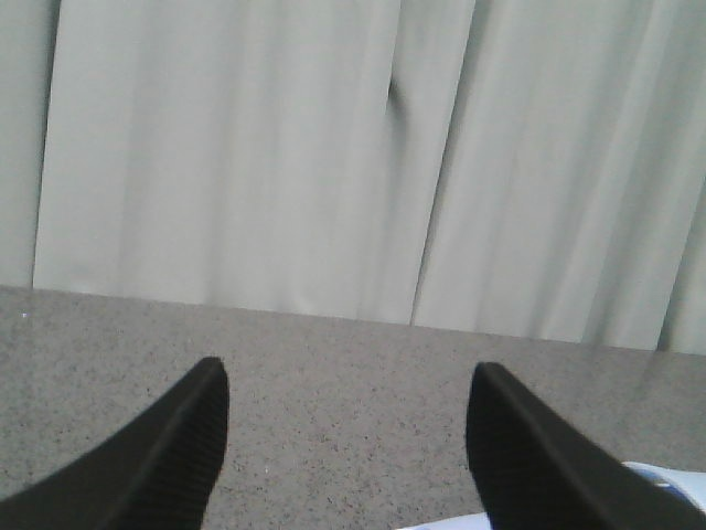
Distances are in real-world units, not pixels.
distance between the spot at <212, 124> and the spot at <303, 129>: 9.5 centimeters
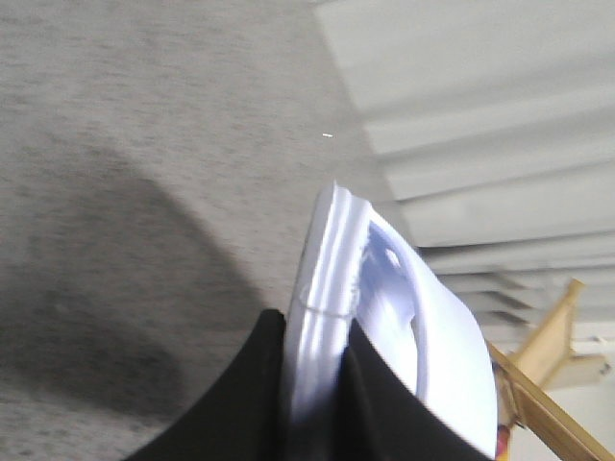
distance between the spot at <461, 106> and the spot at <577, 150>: 18.3 centimeters
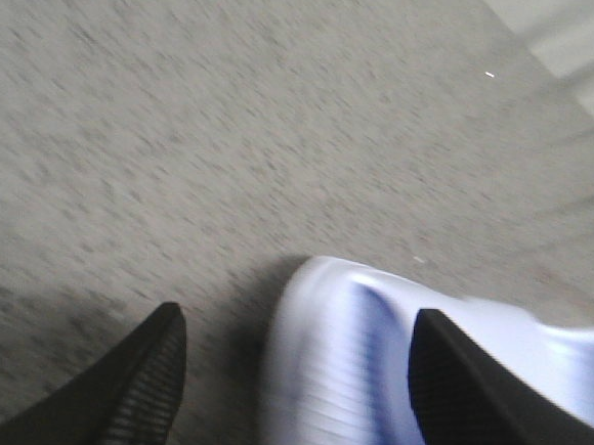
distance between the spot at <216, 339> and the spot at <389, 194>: 13.7 centimeters
